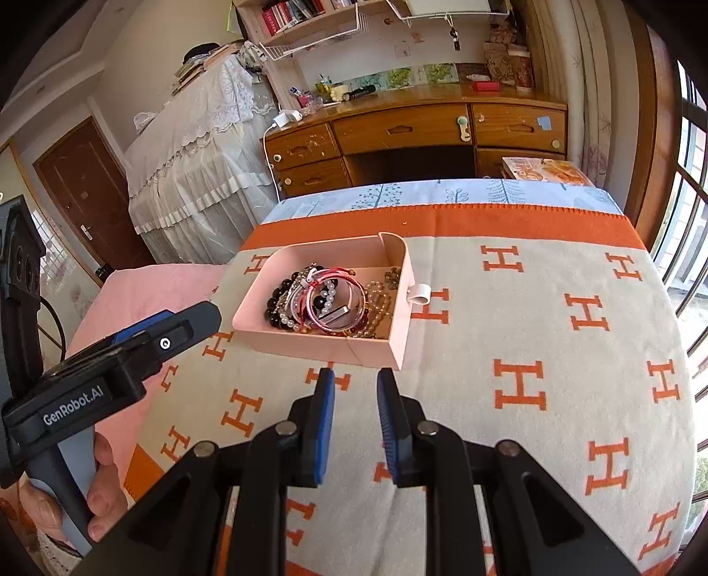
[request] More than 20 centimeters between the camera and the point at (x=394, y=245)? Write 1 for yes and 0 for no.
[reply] 1
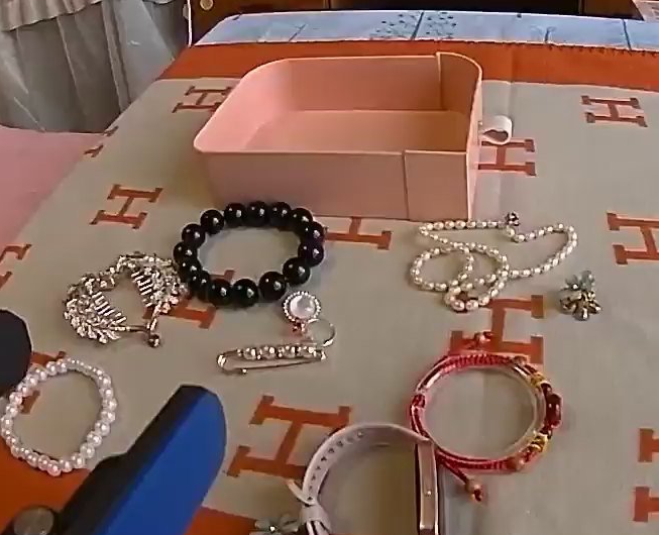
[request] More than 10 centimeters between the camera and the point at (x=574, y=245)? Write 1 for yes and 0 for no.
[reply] 1
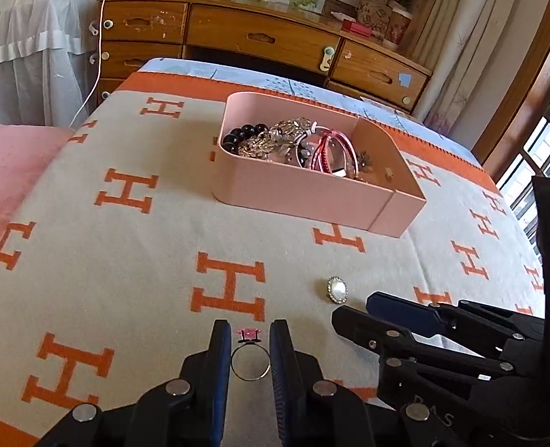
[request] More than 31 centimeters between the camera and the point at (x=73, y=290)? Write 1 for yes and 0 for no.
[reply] 0
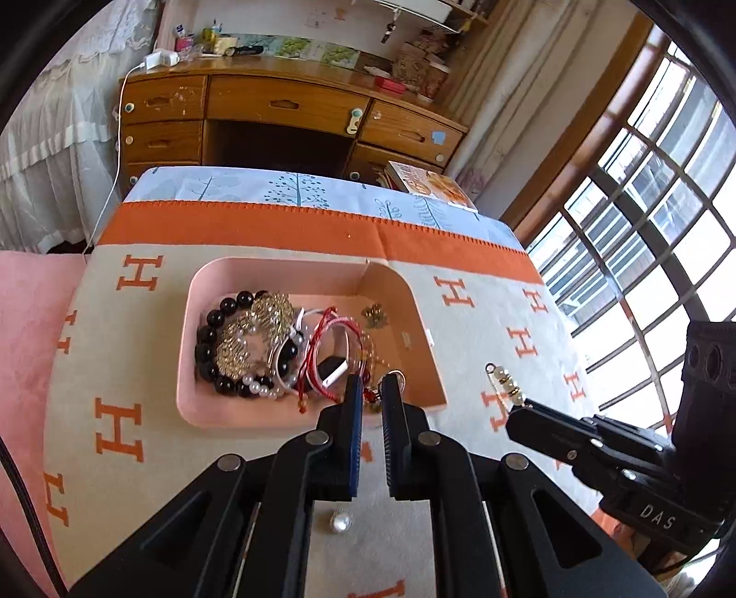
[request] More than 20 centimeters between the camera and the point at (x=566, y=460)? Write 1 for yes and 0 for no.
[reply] 0
